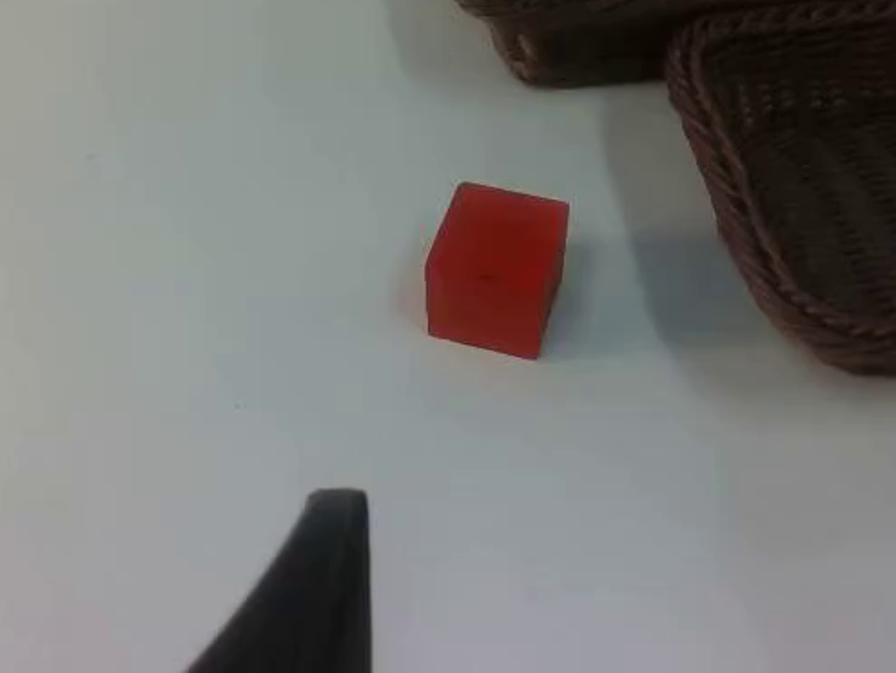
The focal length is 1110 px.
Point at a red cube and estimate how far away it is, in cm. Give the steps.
Location: (497, 247)
Endpoints: (475, 346), (512, 192)
Size in pixels = √((512 − 475)² + (346 − 192)²) = 158 px
True size ≈ 6.6 cm
Distance from the camera = focal length × true size / size in pixels = 1110 × 6.6 / 158 = 46.4 cm
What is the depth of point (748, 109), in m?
0.517
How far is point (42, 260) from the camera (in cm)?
51.1
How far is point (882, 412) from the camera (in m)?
0.439
